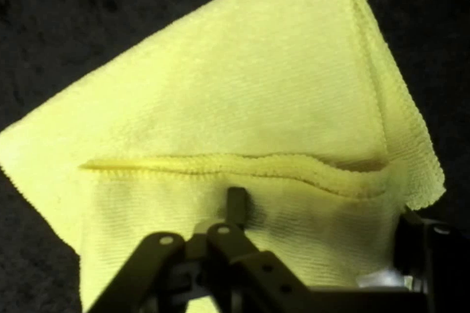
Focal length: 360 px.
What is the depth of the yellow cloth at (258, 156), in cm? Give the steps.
Actual span ≈ 15.7 cm
Edge pixels: (80, 259), (400, 75)
Apparent span = √((400 - 80)² + (259 - 75)²) = 369 px
Distance = focal length × actual span / apparent span = 360 × 15.7 / 369 = 15.3 cm
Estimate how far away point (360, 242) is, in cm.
13.9
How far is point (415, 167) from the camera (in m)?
0.149
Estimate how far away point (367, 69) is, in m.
0.135
